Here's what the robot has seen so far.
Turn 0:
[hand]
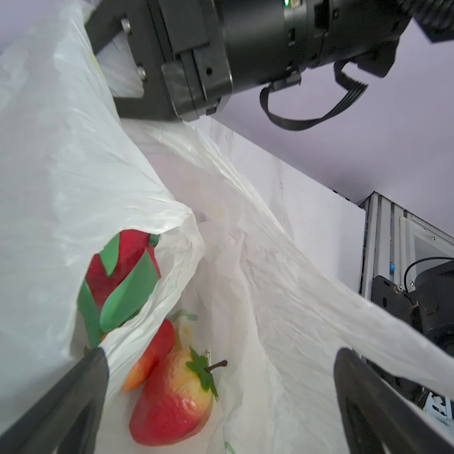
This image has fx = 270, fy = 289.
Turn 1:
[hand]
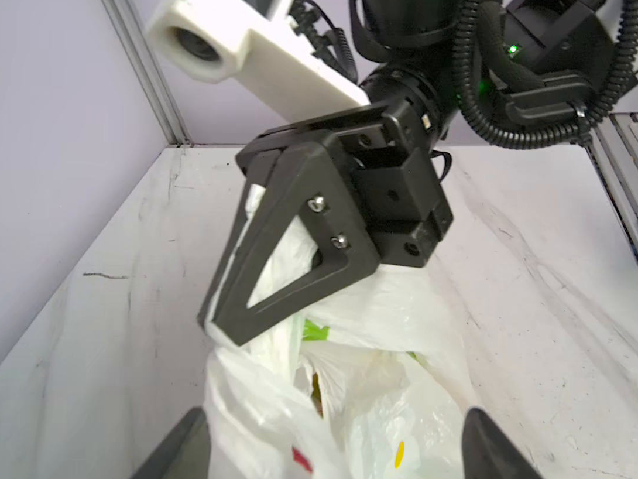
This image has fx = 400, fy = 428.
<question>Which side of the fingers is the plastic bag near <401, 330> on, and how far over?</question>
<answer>right 3.5 centimetres</answer>
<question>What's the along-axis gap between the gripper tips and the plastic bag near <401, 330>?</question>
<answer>9.9 centimetres</answer>
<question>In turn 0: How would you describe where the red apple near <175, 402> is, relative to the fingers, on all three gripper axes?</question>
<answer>left 3.6 centimetres, down 13.0 centimetres, forward 6.3 centimetres</answer>
